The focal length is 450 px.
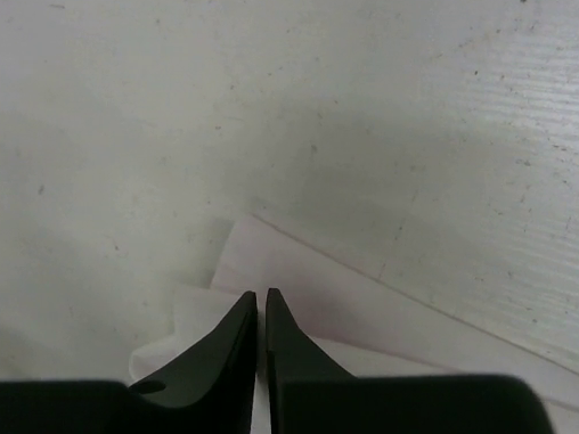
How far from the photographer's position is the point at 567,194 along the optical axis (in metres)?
0.137

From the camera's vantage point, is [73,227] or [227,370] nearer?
[227,370]

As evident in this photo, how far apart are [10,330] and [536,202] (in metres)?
0.271

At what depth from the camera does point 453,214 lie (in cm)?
15.0

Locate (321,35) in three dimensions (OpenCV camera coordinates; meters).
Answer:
(0.011, -0.063, 0.159)

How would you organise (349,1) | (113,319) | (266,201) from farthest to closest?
(113,319), (266,201), (349,1)

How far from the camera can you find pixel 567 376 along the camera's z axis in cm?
14.3

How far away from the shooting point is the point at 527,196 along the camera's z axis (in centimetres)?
14.1

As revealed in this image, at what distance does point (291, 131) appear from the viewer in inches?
6.62

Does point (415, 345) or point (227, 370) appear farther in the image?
point (415, 345)

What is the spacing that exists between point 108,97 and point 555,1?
0.556ft

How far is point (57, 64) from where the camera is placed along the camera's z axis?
0.679 feet

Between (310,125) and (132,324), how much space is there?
12.8 cm

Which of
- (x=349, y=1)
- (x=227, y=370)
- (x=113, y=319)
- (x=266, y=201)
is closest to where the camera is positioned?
(x=227, y=370)

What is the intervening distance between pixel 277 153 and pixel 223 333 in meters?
0.086

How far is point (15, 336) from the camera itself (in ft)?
0.819

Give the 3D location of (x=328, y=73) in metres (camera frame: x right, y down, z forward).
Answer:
(0.014, -0.050, 0.160)

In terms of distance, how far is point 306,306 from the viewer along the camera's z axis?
0.575 feet

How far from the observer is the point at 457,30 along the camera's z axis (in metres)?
0.143

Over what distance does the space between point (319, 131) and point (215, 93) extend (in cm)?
4.5

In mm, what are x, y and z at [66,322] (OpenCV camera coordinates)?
(-118, 56, 231)
